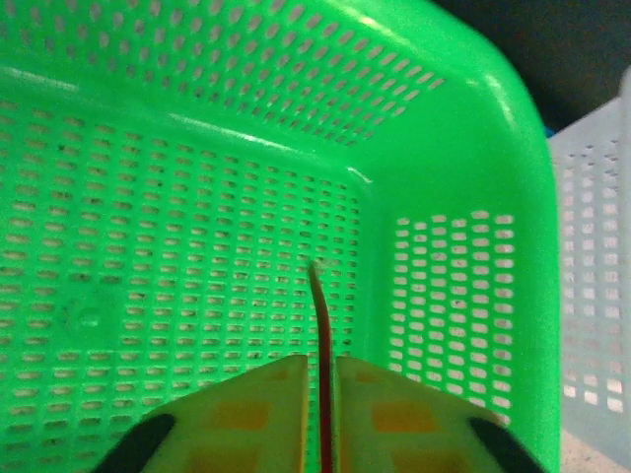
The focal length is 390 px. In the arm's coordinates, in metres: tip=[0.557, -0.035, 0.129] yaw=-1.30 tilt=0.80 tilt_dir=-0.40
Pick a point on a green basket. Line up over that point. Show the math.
Green basket: pixel (493, 108)
Going straight down, the gripper lands at: (202, 330)
Error right in the picture ≈ 0.105 m
Error up in the picture ≈ 0.103 m
Picture right, in the arm's axes = (cos(yaw), sin(yaw)) = (cos(-1.30), sin(-1.30)) = (0.267, -0.964)
Picture up, in the arm's axes = (-sin(yaw), cos(yaw)) = (0.964, 0.267)
Move = error right × picture right + error up × picture up = 0.105 × (0.267, -0.964) + 0.103 × (0.964, 0.267) = (0.127, -0.074) m
Target = tip + move = (0.557, -0.035) + (0.127, -0.074) = (0.684, -0.109) m
Length of the move = √(0.127² + (-0.074)²) = 0.147 m
Lined up already (within 0.02 m)? 0.147 ≥ 0.02, so no
